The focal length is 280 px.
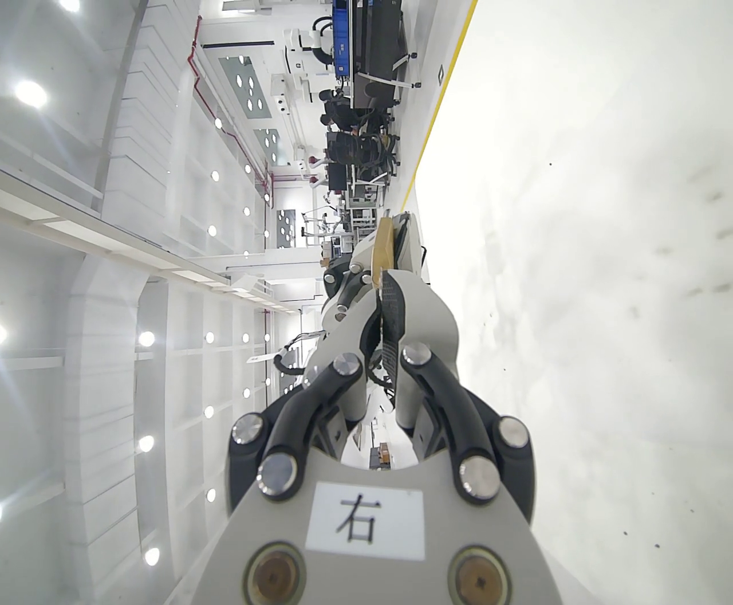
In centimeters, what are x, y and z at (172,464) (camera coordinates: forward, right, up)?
(364.4, -281.5, -252.9)

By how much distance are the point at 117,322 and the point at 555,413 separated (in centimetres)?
445.6

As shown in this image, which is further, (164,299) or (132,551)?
(164,299)

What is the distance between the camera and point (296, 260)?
5.621 m

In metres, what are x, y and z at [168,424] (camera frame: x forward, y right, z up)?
(3.731, -2.892, -1.983)

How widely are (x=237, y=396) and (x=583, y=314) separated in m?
6.470

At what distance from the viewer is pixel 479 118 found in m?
0.315

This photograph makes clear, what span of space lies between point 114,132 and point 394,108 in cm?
400.0

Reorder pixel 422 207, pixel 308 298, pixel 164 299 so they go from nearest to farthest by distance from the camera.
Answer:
1. pixel 422 207
2. pixel 164 299
3. pixel 308 298

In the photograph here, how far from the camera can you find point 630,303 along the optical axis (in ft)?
0.525

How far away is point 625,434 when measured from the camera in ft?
0.557

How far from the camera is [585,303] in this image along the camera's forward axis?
0.641 ft

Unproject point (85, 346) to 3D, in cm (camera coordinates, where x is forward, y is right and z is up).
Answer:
(278.0, -315.8, -65.5)

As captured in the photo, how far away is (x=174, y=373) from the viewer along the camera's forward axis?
4.042m

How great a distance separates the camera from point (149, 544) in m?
2.991

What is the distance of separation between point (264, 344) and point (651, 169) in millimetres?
7266

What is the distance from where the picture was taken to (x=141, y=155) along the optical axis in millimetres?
3580

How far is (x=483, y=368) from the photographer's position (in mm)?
375

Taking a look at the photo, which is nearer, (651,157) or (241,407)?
(651,157)

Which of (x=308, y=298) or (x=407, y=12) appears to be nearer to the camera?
(x=407, y=12)

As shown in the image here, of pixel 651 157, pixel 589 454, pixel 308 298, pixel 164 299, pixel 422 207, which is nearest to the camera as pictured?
pixel 651 157

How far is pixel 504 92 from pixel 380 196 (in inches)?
240.82

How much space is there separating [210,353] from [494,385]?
18.451 ft
